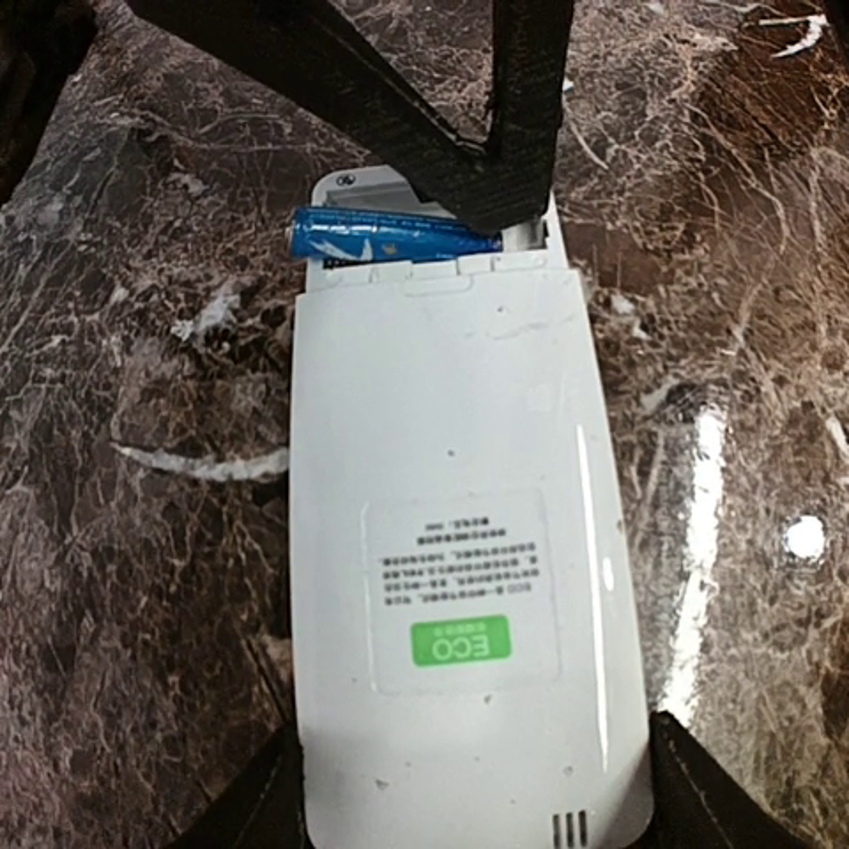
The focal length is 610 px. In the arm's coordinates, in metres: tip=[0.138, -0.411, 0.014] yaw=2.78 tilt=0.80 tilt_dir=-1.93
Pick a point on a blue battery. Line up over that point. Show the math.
Blue battery: at (326, 230)
Where the gripper would land: (481, 747)
Gap right in the picture ≈ -0.028 m
Gap up in the picture ≈ 0.092 m
Picture right, in the arm's axes = (cos(yaw), sin(yaw)) = (cos(2.78), sin(2.78)) = (-0.935, 0.354)
Picture up, in the arm's axes = (-sin(yaw), cos(yaw)) = (-0.354, -0.935)
Move = gap right × picture right + gap up × picture up = -0.028 × (-0.935, 0.354) + 0.092 × (-0.354, -0.935) = (-0.006, -0.096) m
Target = tip + move = (0.138, -0.411) + (-0.006, -0.096) = (0.132, -0.507) m
Length of the move = √((-0.006)² + (-0.096)²) = 0.096 m
Lined up before the move (within 0.02 m)? 0.096 ≥ 0.02, so no
